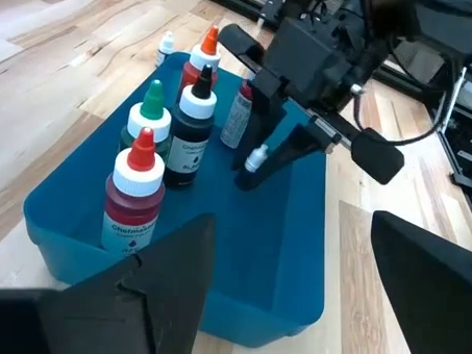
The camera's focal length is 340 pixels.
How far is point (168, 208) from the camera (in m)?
0.299
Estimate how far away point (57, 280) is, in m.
0.224
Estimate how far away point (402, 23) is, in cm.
20.5
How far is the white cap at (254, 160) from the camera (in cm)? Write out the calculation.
True size ~ 2.8 cm
Endpoints: (246, 170), (267, 146)
Size in the image = sqrt((267 - 246)**2 + (170 - 146)**2) = 32 px
Depth = focal length * true size / size in the image = 340 * 2.8 / 32 = 29.7 cm
